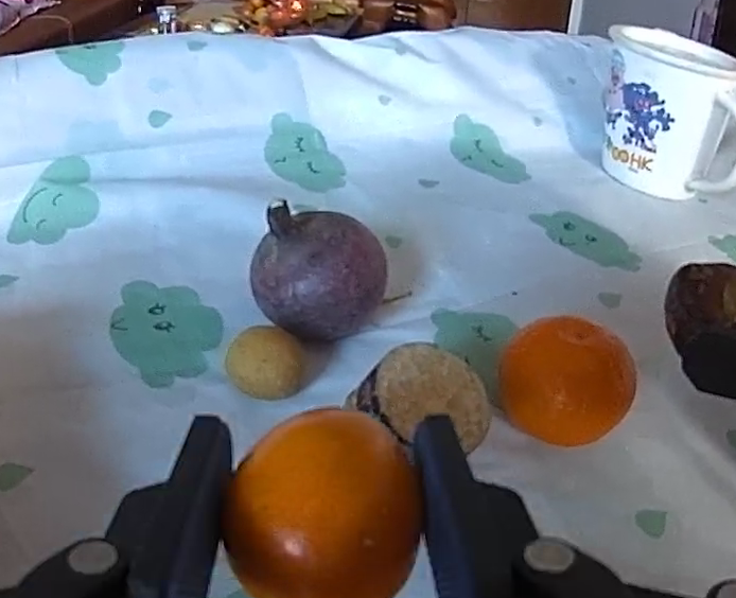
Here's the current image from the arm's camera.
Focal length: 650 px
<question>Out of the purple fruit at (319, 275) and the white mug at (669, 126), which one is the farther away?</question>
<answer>the white mug</answer>
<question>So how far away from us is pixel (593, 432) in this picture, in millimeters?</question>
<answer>202 millimeters</answer>
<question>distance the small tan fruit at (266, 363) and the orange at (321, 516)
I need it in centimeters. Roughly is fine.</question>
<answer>12 centimeters</answer>
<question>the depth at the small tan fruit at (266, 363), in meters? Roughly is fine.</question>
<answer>0.21 meters</answer>
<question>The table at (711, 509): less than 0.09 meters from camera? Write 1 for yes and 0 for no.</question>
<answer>0</answer>
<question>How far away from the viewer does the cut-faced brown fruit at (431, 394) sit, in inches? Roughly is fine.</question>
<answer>7 inches</answer>
